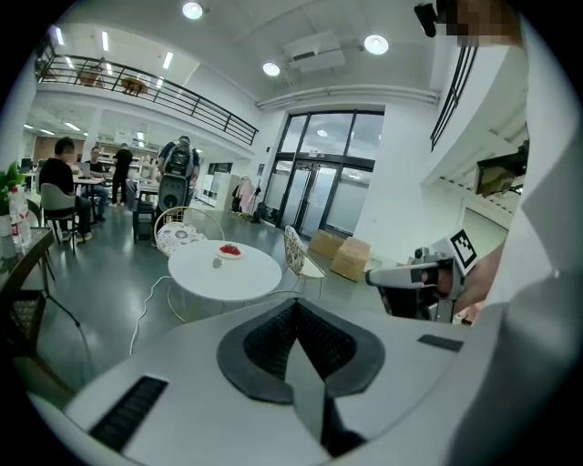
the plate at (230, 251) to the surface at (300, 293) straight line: 1.3 m
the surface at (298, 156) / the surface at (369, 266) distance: 4.0 m
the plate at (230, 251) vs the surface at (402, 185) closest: The plate at (230, 251)
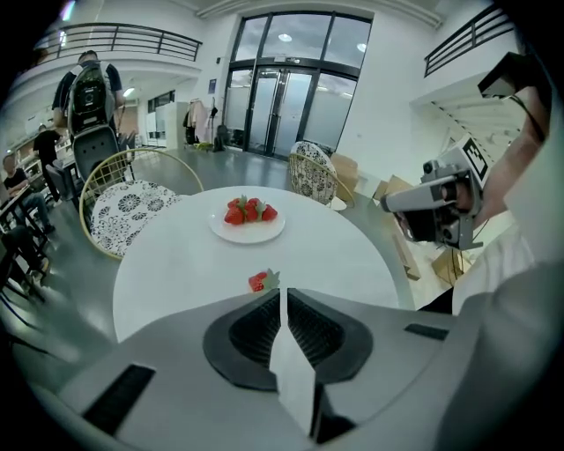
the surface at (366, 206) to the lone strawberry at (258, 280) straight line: 2.8 m
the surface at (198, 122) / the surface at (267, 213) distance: 4.3 m
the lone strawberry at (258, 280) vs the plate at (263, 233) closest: The lone strawberry
